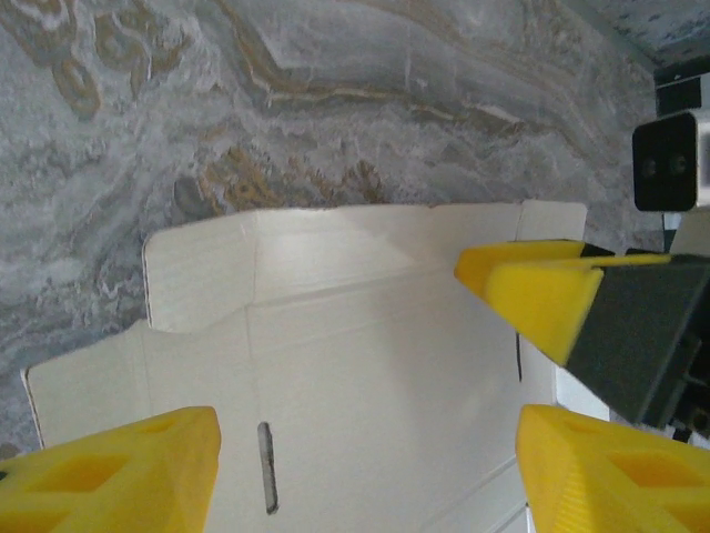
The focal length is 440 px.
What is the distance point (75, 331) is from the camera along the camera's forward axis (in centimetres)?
13.9

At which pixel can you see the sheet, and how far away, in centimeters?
(366, 333), 21.5 centimeters

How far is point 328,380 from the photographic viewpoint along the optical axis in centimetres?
20.1

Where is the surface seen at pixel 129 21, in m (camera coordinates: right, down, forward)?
(-0.079, -0.084, 0.148)

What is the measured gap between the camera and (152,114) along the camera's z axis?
0.153m

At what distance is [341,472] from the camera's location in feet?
0.679

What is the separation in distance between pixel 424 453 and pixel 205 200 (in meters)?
0.179

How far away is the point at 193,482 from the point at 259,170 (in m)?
0.127

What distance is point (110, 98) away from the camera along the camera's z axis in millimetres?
144

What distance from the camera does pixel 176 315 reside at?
147 mm

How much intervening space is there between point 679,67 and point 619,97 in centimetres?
11.4

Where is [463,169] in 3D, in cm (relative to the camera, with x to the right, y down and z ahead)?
(6.2, -5.9, 26.4)

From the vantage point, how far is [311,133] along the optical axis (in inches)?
7.68

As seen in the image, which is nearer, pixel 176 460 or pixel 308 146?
pixel 176 460

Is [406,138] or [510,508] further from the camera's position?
[510,508]

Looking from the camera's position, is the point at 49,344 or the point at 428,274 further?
the point at 428,274

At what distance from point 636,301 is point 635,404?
0.035 meters

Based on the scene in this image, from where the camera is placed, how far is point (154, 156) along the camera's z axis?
153 mm
